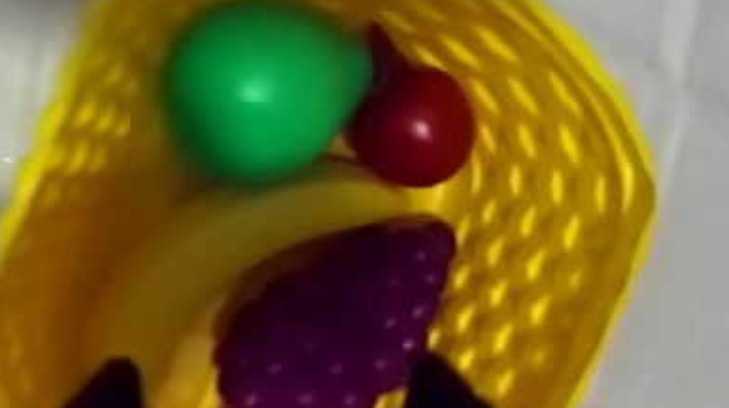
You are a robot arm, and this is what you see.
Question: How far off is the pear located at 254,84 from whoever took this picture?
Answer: The z-distance from the camera to the pear located at 254,84 is 0.220 m.

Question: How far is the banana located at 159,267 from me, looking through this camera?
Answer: The picture puts the banana located at 159,267 at a depth of 0.250 m.

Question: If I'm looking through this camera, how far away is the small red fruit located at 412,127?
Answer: The small red fruit located at 412,127 has a depth from the camera of 0.257 m.

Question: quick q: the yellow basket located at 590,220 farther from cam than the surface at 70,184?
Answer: yes

